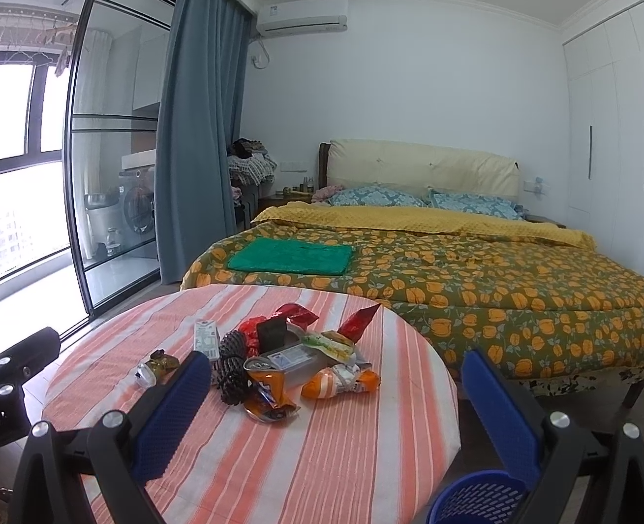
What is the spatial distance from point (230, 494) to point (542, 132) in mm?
3092

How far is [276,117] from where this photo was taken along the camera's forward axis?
2.576 metres

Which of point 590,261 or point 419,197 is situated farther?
point 419,197

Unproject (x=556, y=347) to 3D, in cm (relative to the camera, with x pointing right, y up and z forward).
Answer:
(57.3, -20.6, 55.7)

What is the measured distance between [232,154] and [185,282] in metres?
1.977

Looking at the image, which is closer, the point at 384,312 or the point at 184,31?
the point at 384,312

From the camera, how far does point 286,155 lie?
8.739 ft

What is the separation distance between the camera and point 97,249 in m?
2.500

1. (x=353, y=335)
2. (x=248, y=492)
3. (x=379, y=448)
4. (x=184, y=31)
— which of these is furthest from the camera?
(x=184, y=31)

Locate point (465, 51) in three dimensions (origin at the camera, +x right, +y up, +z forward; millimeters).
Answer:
(1245, 1887, 1988)

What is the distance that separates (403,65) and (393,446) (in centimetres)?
276.5

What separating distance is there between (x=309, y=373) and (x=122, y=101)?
3.268 m

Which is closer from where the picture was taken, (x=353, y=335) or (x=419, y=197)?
(x=353, y=335)

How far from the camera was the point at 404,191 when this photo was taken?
2.312 meters

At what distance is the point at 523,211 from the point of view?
2148 millimetres

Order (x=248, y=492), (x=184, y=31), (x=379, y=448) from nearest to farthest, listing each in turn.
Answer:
(x=248, y=492), (x=379, y=448), (x=184, y=31)

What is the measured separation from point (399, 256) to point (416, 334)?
45.6cm

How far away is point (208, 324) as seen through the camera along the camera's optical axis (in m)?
0.465

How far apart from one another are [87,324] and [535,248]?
2.339m

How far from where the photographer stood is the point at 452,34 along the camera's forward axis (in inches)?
77.17

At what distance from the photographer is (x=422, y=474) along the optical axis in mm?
251

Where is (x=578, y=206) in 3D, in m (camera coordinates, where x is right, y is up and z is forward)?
(2.267, 0.525, 1.942)

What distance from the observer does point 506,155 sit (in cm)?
218.9
